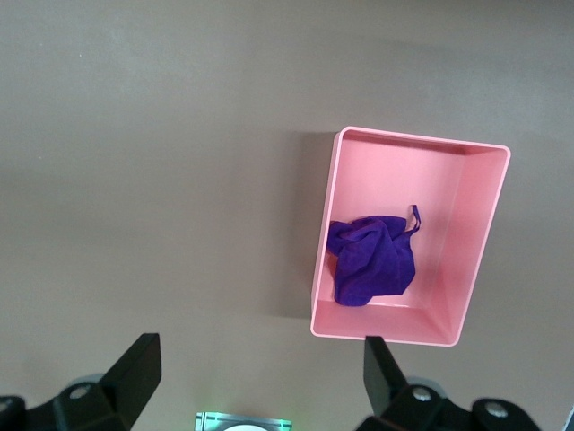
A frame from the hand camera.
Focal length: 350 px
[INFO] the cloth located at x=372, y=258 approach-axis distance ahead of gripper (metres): 0.41
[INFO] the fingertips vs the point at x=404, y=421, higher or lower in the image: higher
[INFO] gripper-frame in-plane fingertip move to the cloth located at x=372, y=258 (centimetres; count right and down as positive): +15, +6
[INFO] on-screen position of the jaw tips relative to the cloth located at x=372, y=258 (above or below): below
